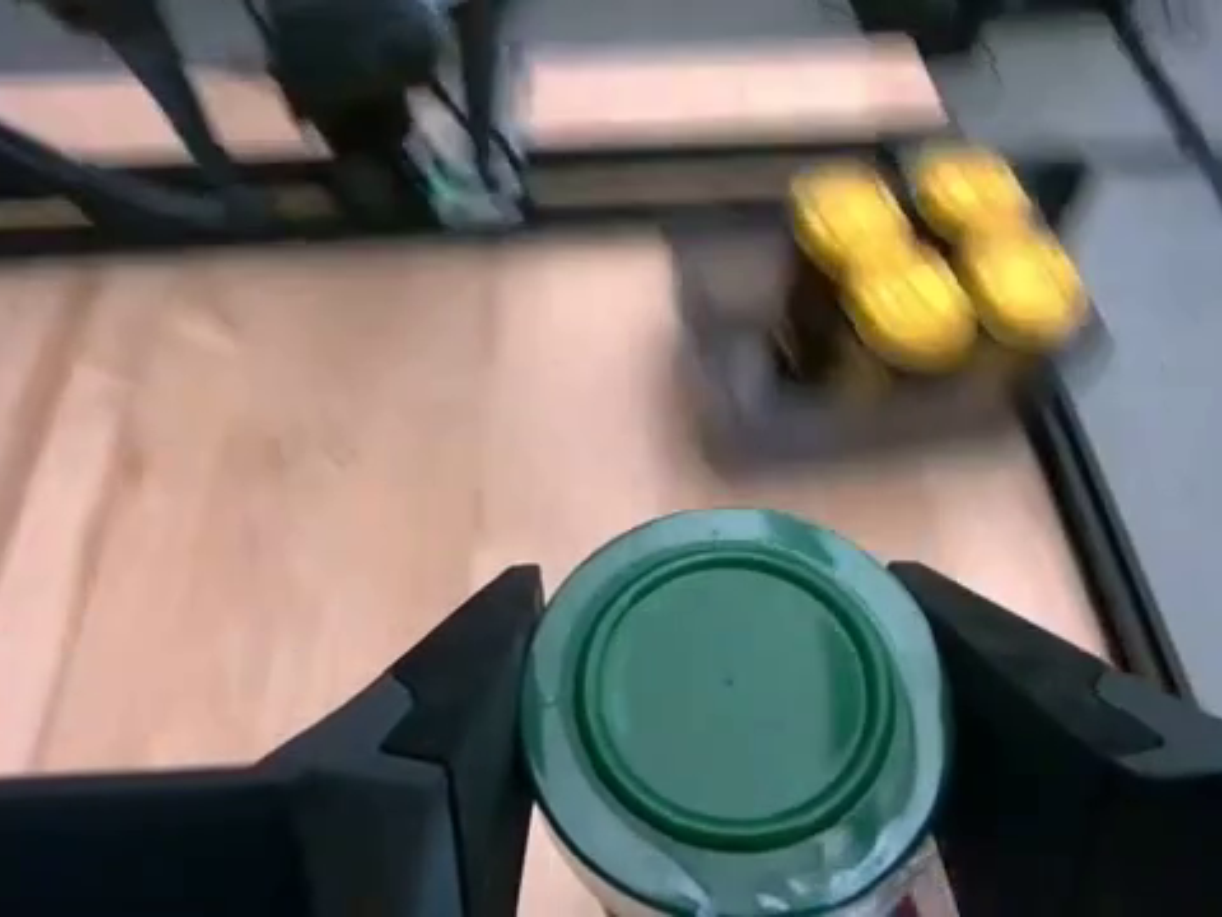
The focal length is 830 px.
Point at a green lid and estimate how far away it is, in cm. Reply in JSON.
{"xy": [558, 694], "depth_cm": 8.9}
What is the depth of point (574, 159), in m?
0.543
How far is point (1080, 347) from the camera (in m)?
0.375
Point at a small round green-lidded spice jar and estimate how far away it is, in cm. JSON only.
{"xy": [737, 686], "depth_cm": 8.7}
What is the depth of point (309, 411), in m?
0.457
